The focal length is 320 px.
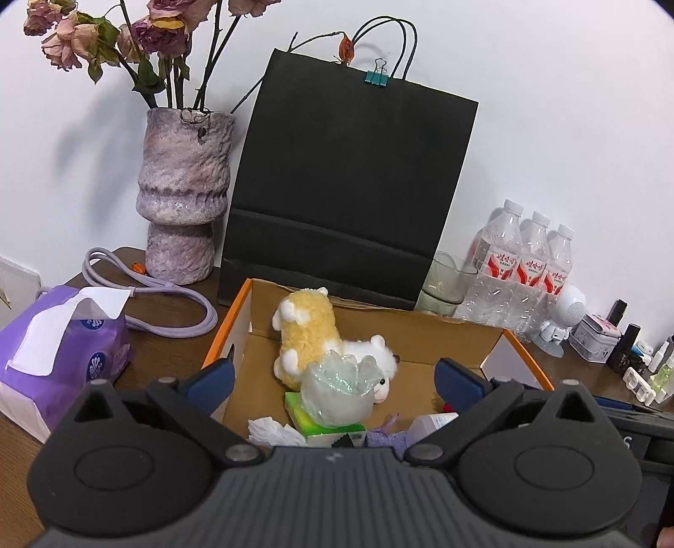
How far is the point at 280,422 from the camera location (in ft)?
0.849

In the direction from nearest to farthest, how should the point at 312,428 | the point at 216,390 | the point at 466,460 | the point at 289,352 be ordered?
1. the point at 466,460
2. the point at 216,390
3. the point at 312,428
4. the point at 289,352

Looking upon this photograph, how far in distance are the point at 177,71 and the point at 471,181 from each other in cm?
44.6

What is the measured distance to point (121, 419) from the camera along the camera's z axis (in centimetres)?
6.2

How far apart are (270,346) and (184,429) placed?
0.288 m

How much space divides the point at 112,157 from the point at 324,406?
55.5cm

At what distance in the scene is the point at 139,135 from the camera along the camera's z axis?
0.421m

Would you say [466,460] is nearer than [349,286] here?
Yes

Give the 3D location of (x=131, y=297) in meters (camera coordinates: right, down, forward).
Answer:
(-0.270, 0.018, 0.356)

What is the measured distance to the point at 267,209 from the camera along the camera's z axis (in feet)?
1.187

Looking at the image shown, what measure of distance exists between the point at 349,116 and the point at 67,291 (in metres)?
0.355

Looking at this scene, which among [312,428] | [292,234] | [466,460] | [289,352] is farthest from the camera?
[292,234]

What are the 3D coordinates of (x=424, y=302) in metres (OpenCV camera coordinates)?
(0.138, 0.028, 0.471)

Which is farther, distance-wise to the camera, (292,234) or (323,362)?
(292,234)

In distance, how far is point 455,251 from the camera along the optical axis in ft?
1.653

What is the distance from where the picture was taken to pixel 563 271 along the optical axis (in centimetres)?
44.6

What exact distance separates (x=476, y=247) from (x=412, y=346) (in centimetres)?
23.7

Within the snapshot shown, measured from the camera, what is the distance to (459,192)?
0.459 m

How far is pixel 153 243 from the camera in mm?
390

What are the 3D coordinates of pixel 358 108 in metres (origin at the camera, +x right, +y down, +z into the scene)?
(0.027, -0.201, 0.323)

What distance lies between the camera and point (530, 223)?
46.6 cm

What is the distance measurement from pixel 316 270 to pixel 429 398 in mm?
206

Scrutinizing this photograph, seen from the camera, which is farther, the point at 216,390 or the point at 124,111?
the point at 124,111
